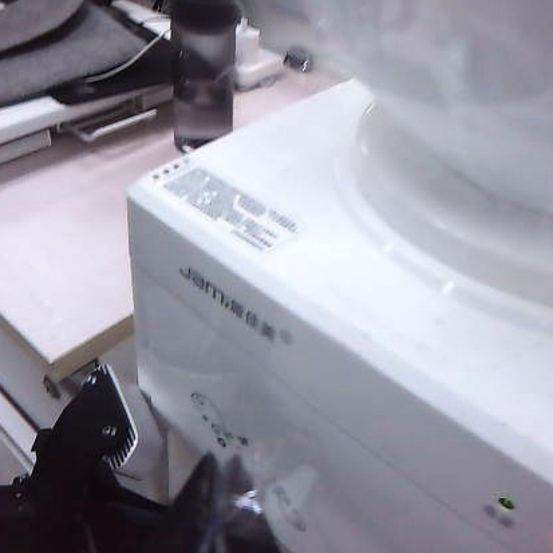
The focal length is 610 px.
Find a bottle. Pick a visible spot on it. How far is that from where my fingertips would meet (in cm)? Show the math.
Where the fingertips would meet: at (215, 468), depth ≈ 9.6 cm
Bottle: at (204, 8), depth ≈ 61.5 cm
Forward = object depth − fingertip depth = 61.5 − 9.6 = 51.9 cm
Right of the fingertips ≈ -6.0 cm
Down from the fingertips ≈ -26.1 cm
Straight-line distance = √(forward² + right² + down²) = √(51.9² + (-6.0)² + (-26.1)²) = 58.4 cm
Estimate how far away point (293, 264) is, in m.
0.253
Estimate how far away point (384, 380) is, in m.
0.217
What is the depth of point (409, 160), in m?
0.284
